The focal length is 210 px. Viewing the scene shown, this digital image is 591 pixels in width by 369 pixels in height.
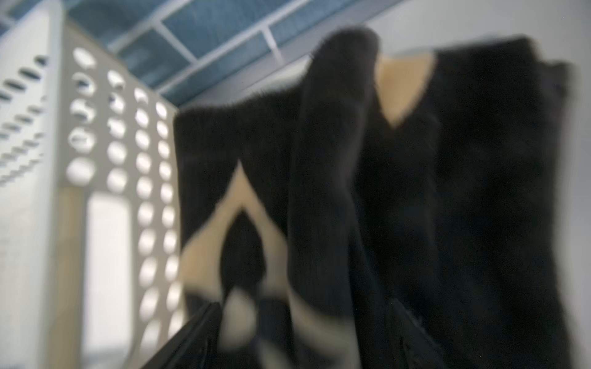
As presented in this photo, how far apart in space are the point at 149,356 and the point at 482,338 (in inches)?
7.42

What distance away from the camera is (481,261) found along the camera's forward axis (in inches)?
4.00

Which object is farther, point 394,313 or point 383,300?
point 383,300

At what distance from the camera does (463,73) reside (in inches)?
4.53

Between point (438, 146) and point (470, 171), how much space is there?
0.061ft

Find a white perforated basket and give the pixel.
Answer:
(105, 159)

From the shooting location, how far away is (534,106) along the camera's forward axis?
3.82 inches

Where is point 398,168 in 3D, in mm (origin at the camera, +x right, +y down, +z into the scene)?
(58, -11, 117)

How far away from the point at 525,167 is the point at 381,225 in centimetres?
6.7

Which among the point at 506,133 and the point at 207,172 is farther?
the point at 207,172

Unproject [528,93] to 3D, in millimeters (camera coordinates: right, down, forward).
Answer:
(111, -43, 99)

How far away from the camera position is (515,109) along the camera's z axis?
3.94 inches

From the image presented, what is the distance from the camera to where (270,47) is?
17.6 cm

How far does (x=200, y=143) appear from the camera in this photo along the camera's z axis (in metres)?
0.161

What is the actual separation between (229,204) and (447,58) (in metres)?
0.158

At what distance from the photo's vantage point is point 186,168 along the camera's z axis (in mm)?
160

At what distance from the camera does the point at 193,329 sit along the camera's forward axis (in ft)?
0.254

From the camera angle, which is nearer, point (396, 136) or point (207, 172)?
point (396, 136)
